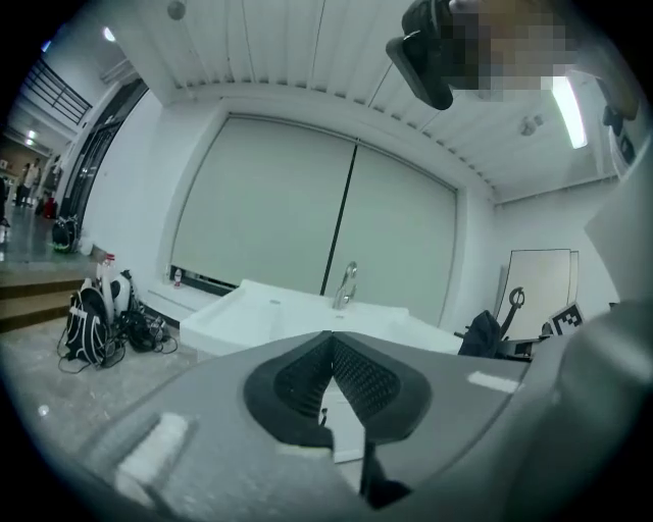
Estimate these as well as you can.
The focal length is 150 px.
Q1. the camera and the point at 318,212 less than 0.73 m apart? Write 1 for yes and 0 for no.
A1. 0

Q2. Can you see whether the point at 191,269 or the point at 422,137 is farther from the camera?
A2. The point at 422,137

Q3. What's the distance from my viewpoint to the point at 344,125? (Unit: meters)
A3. About 1.50 m

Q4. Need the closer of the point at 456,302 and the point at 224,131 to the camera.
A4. The point at 224,131

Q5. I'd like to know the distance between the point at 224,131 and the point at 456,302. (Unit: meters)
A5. About 3.71 m

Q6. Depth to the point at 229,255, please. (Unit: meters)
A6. About 1.37 m

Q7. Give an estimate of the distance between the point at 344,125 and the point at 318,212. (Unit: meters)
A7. About 1.14 m

